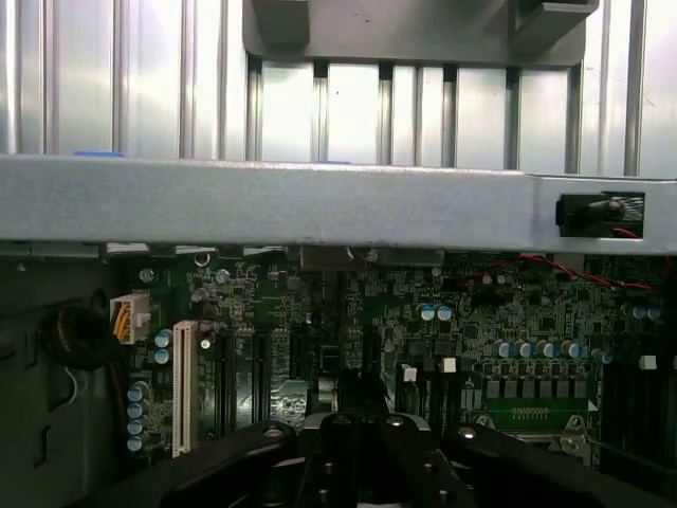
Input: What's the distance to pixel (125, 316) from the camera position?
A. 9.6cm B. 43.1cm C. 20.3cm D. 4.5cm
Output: C
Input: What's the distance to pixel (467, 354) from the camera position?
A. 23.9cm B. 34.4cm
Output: A
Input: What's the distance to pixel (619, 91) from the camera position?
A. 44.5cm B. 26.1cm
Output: B
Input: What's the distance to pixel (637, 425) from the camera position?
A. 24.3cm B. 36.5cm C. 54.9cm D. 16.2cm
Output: A
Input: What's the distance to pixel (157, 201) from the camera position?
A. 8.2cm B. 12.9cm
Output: A
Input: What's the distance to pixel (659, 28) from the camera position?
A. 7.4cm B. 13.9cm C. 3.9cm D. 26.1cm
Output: D
